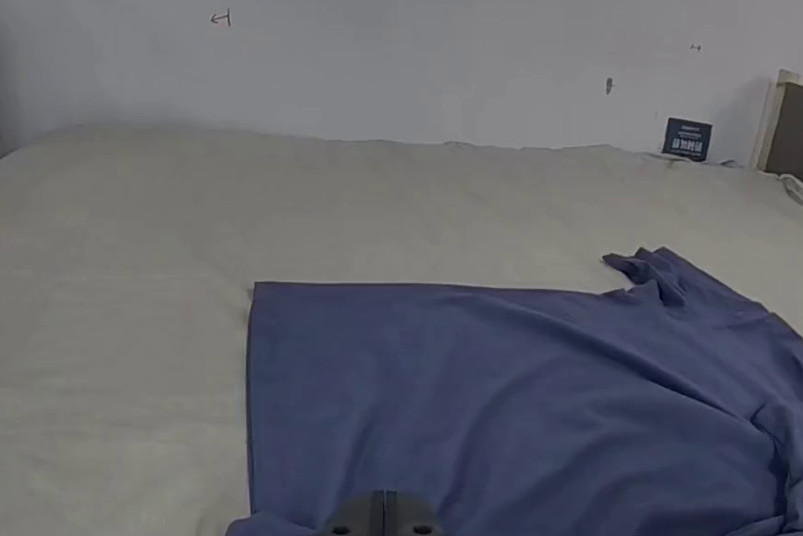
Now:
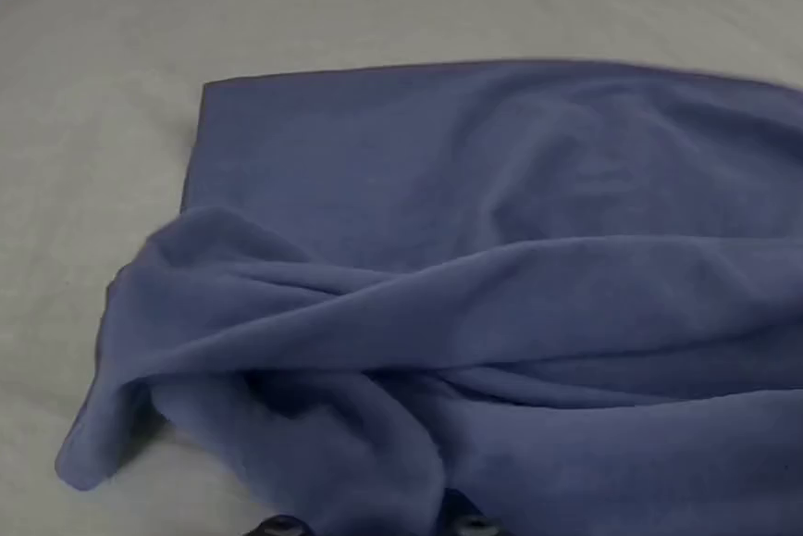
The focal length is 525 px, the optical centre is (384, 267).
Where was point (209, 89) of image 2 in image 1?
[257, 287]
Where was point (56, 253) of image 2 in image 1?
[194, 366]
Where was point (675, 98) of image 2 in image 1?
[482, 306]
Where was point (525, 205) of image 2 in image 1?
[395, 359]
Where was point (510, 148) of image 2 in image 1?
[393, 335]
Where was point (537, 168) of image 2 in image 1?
[403, 344]
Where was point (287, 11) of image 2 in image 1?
[281, 236]
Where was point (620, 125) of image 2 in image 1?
[447, 323]
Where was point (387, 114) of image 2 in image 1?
[340, 316]
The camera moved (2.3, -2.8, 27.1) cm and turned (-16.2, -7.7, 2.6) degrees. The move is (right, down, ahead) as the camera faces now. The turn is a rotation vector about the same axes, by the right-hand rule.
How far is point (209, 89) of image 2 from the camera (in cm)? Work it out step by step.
Same point in image 1: (257, 287)
Lens distortion: too large to triangulate
Estimated depth: about 23.7 cm
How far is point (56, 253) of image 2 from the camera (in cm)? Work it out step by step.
Same point in image 1: (194, 366)
Lens distortion: too large to triangulate
Estimated depth: about 17.4 cm
